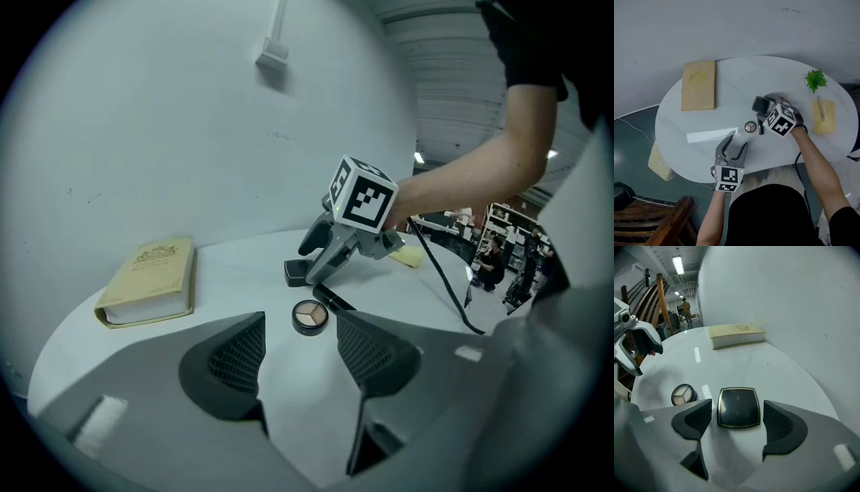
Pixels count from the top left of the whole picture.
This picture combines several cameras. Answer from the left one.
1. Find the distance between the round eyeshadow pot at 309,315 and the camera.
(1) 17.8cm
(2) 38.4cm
(1) 17.8cm
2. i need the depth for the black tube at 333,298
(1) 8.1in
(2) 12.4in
(1) 8.1in
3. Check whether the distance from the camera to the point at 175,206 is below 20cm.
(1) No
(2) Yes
(1) No
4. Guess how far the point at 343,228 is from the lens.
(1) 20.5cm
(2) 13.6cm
(1) 20.5cm
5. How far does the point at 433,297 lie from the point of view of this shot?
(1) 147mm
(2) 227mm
(2) 227mm
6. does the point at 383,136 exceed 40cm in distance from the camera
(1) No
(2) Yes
(2) Yes
